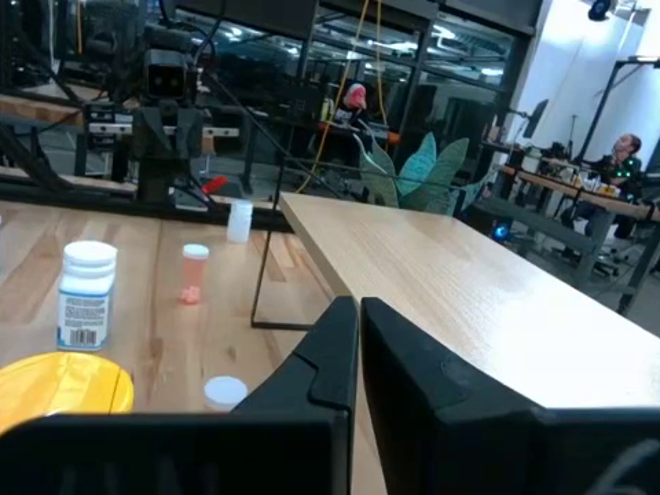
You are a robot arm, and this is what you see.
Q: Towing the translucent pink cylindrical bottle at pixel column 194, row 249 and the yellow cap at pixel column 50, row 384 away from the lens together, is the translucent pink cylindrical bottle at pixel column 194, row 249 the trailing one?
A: no
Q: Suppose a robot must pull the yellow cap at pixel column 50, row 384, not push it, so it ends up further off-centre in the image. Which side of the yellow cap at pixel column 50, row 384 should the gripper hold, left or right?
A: left
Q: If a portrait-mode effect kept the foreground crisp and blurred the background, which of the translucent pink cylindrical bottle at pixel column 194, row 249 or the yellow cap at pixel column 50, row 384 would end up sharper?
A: the yellow cap
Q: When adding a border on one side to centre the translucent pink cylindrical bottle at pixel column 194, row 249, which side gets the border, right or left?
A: left
